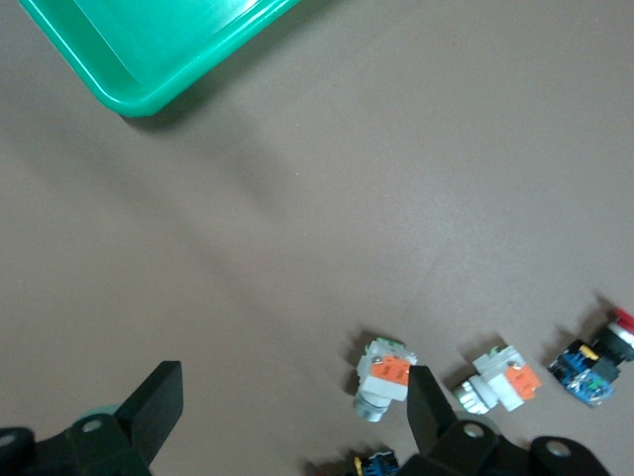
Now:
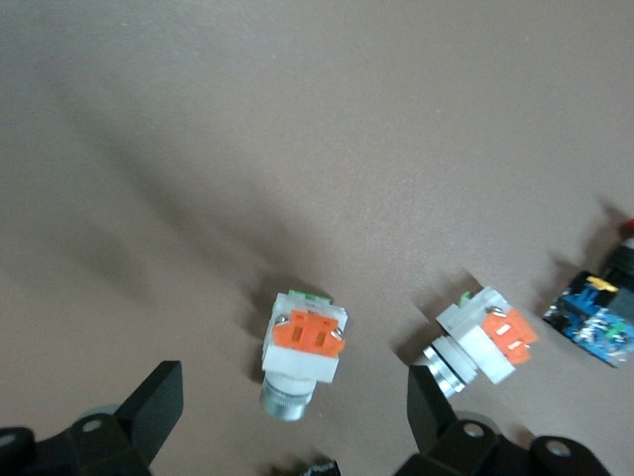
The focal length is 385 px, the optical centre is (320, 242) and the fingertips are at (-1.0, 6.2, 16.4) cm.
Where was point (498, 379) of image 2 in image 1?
[512, 408]
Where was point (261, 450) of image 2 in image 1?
[345, 438]
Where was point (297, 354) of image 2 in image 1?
[384, 382]
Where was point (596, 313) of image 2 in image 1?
[583, 372]
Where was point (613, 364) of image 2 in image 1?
[592, 405]
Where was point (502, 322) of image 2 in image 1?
[518, 373]
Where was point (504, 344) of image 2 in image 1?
[518, 386]
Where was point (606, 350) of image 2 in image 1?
[588, 396]
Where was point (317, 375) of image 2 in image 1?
[394, 395]
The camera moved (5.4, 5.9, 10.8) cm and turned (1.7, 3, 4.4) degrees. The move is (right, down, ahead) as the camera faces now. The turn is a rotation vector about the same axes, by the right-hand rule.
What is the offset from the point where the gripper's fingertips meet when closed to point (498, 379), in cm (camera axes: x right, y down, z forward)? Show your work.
Match in image 1: (512, 408)
Lens distortion: small, but the point shifts too little to triangulate reliably
Estimated depth ≈ 20.4 cm
Right of the camera ≈ 9.6 cm
Down from the camera ≈ 7.3 cm
Offset = (right, down, depth) - fingertips = (9.6, 7.3, 20.4) - (-1.0, 6.2, 16.4) = (10.6, 1.1, 4.0) cm
Is that point where the fingertips would close? no
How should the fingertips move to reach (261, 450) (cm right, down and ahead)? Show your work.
Match in image 1: (345, 438)
Lens distortion: small
Without the rotation = (345, 438) rotated by (-1.7, -3, -4.4) degrees = (341, 450)
Shift in x = 341 - 261 = 80 px
Pixels from centre = 341 - 320 = 21 px
Depth = (focal length * move right - pixels from centre * move ahead) / shift = (385 * 5.4 - 21 * 10.8) / 80 = (2079 - 226.8) / 80 = 1852.2 / 80 = 23.2 cm
Right of the camera = (x - centre x) * depth / focal length = (261 - 320) * 23.2 / 385 = -3.6 cm
Down from the camera = (y - centre y) * depth / focal length = (450 - 242) * 23.2 / 385 = 12.5 cm
Offset = (right, down, depth) - fingertips = (-3.6, 12.5, 23.2) - (-1.0, 6.2, 16.4) = (-2.6, 6.3, 6.8) cm
Is that point where the fingertips would close? no
